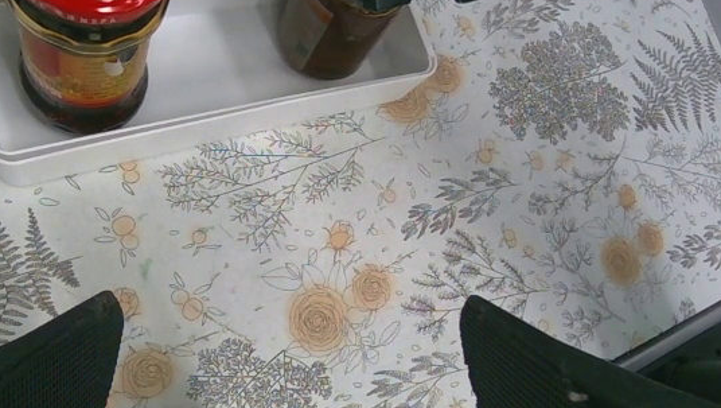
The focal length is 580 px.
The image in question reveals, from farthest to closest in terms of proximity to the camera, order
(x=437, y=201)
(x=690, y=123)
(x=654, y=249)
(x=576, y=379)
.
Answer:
1. (x=690, y=123)
2. (x=654, y=249)
3. (x=437, y=201)
4. (x=576, y=379)

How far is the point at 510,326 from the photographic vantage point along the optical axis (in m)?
0.122

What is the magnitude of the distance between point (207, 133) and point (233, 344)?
0.122m

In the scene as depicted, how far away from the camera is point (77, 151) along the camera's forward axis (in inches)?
10.82

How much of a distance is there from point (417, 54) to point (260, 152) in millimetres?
123

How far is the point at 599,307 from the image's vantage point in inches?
17.78

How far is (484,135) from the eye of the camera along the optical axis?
1.453ft

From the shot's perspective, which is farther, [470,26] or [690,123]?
[690,123]

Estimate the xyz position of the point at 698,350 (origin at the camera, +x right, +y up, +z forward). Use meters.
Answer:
(0.263, -0.115, 0.471)

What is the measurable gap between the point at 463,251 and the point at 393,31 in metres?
0.158

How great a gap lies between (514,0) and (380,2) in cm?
28.1

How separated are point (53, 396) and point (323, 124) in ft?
0.985

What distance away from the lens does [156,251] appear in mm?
318

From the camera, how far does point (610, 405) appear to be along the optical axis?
8.4 cm

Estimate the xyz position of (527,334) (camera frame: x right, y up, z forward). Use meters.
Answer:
(0.033, -0.026, 0.117)

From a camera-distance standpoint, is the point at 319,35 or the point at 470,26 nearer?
the point at 319,35

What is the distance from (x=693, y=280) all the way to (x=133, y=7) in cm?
48.5

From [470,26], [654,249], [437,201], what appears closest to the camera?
[437,201]

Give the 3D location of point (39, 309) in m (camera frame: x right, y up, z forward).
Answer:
(-0.168, -0.055, 0.284)

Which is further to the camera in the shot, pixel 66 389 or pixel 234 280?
pixel 234 280

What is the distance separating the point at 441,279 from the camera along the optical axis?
397 millimetres

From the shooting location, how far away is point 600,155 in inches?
19.35

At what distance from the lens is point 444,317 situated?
0.390 metres
